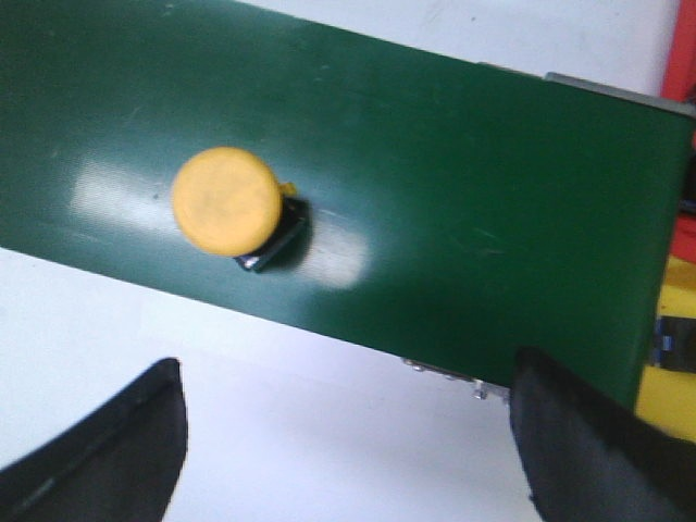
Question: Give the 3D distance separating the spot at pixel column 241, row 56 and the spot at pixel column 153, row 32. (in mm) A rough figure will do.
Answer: 45

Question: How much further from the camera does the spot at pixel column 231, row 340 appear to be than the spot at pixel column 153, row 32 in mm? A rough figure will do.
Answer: 62

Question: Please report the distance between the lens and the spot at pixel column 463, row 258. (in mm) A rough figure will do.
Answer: 256

